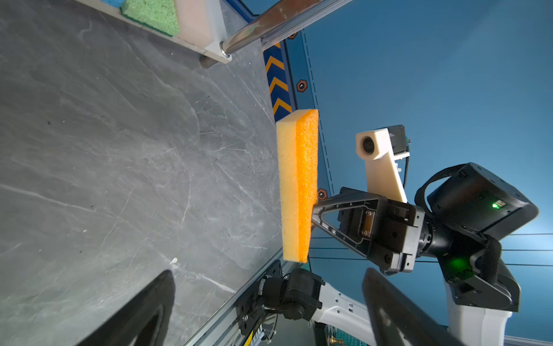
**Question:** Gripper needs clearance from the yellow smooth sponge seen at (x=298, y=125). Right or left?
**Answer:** left

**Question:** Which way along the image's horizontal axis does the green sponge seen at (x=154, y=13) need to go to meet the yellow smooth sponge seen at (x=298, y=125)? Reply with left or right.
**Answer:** right

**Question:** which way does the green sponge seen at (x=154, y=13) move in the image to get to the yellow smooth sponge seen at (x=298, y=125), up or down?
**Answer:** down

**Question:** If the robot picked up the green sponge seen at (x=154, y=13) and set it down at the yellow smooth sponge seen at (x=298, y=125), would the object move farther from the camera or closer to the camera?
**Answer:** closer

